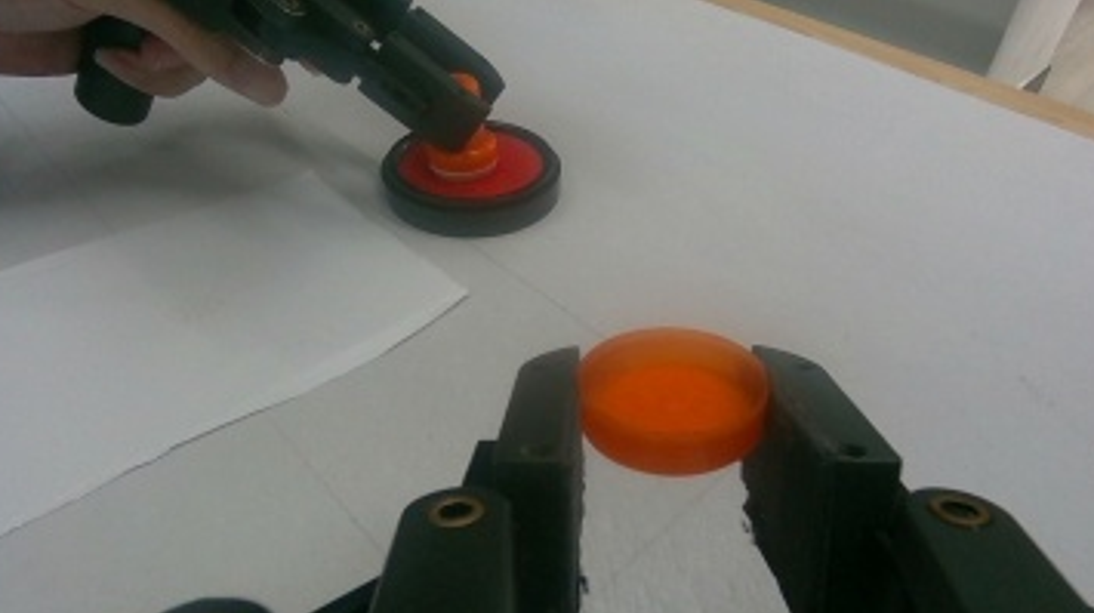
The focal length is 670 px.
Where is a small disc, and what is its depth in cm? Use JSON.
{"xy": [473, 207], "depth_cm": 24.0}
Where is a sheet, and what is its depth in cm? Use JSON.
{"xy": [177, 324], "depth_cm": 20.5}
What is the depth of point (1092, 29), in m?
2.349
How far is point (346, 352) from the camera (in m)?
0.201
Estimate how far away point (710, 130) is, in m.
0.320
